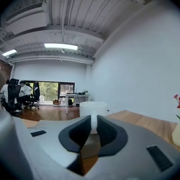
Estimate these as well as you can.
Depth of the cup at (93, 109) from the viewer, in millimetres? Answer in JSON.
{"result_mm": 108}
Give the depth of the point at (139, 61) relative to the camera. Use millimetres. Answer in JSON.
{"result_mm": 610}
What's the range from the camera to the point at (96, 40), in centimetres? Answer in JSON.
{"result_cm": 143.3}
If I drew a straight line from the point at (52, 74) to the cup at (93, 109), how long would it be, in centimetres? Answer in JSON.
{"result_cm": 335.8}
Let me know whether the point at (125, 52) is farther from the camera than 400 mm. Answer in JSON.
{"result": true}
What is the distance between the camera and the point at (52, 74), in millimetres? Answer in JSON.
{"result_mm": 2578}
